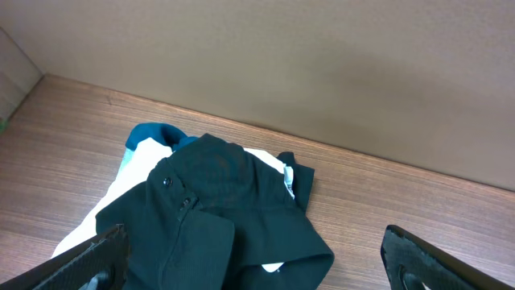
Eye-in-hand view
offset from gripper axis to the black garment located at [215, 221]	Left by 0.040 m and down by 0.103 m.
